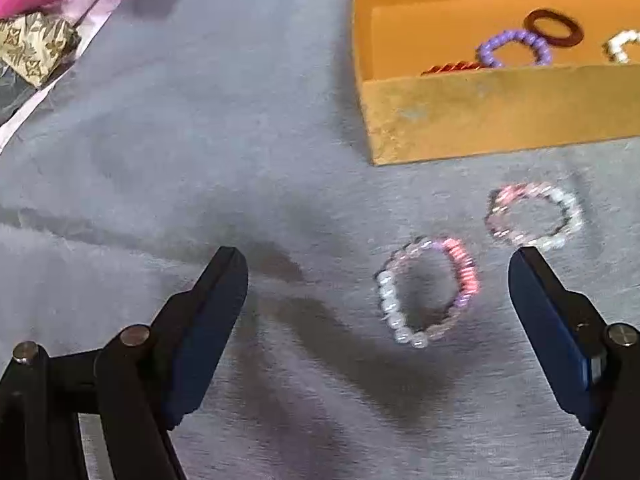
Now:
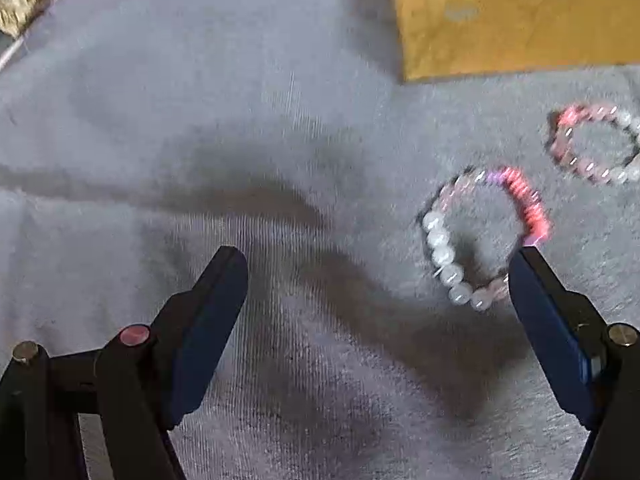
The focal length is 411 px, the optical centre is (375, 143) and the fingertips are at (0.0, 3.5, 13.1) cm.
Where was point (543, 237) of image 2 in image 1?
[473, 293]
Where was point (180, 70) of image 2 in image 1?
[187, 138]
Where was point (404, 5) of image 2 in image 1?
[369, 107]
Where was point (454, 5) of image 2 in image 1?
[408, 108]
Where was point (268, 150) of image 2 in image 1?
[258, 215]
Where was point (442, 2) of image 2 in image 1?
[398, 106]
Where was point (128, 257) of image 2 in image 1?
[144, 295]
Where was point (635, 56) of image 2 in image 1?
[577, 137]
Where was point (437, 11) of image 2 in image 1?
[395, 112]
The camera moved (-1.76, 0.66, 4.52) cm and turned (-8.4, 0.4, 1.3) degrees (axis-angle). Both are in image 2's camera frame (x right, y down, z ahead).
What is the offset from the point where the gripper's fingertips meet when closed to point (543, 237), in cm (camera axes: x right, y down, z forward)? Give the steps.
Same point in image 1: (473, 293)
Lens distortion: too large to triangulate
Depth by eye ≈ 14.3 cm
Right of the camera ≈ 6.4 cm
Down from the camera ≈ 3.5 cm
From the fingertips = (right, down, depth) - fingertips = (6.4, 3.5, 14.3) - (0.0, 3.5, 13.1) = (6.4, 0.0, 1.2) cm
Between the fingers? no
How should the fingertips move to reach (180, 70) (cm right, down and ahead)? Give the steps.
Same point in image 1: (187, 138)
Lens distortion: too large to triangulate
Depth by eye ≈ 23.6 cm
Right of the camera ≈ -12.3 cm
Down from the camera ≈ -4.6 cm
From the fingertips = (right, down, depth) - fingertips = (-12.3, -4.6, 23.6) - (0.0, 3.5, 13.1) = (-12.3, -8.1, 10.5) cm
Between the fingers? no
